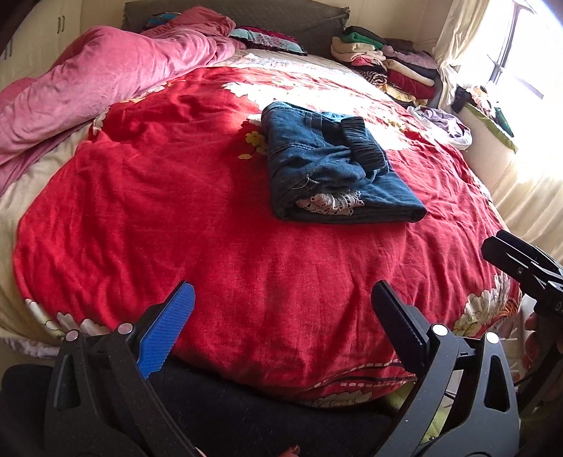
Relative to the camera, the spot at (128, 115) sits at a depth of 25 centimeters.
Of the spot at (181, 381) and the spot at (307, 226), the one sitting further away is the spot at (307, 226).
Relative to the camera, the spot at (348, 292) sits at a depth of 18 centimeters.
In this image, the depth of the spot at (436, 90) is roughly 127 centimeters.
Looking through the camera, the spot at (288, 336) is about 15 centimeters away.
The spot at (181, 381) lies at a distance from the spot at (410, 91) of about 212 centimeters.
